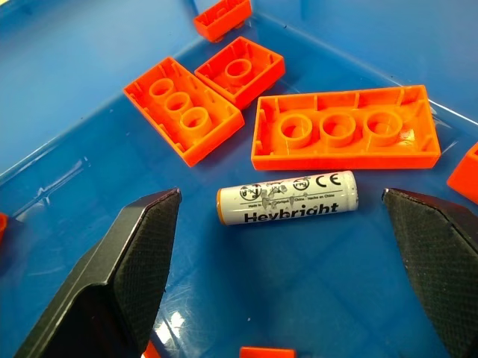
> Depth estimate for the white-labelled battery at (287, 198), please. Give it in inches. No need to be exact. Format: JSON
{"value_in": 4}
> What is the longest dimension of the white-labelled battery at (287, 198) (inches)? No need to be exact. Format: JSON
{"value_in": 2}
